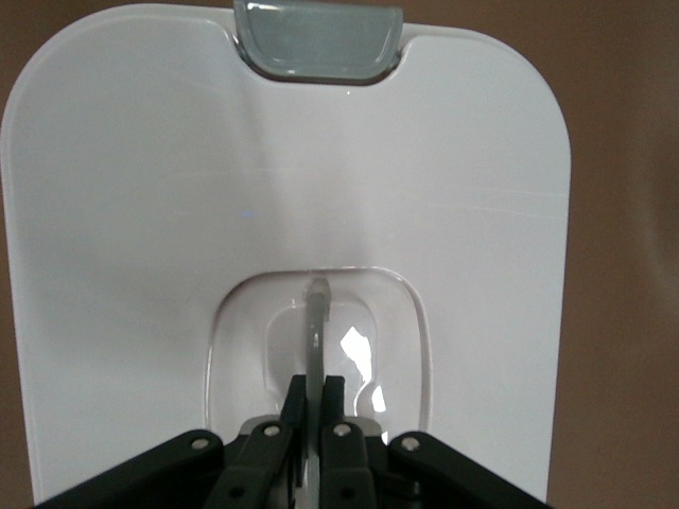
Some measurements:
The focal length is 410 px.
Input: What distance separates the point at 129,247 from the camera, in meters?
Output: Roughly 0.16 meters from the viewpoint.
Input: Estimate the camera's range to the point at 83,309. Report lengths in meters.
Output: 0.16 meters from the camera.
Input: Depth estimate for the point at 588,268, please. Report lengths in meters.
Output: 0.45 meters from the camera.
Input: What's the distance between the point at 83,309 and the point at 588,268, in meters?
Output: Straight line: 0.48 meters.
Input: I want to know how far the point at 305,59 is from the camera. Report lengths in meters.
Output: Approximately 0.15 meters.
